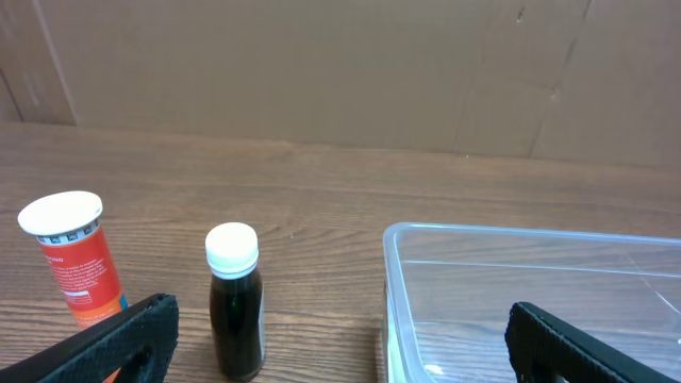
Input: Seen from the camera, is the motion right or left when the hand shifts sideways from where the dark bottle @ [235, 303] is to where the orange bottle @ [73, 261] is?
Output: Left
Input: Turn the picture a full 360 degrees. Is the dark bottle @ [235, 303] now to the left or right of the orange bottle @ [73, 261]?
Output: Right
